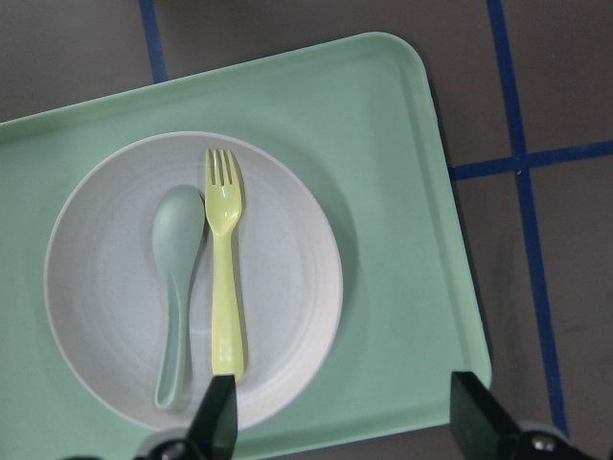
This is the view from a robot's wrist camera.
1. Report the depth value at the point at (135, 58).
0.315 m
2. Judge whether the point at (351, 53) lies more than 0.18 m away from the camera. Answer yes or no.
Yes
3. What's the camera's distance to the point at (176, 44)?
0.314 m
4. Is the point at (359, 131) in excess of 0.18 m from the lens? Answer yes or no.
Yes
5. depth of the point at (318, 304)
0.303 m
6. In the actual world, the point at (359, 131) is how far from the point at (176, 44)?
0.143 m
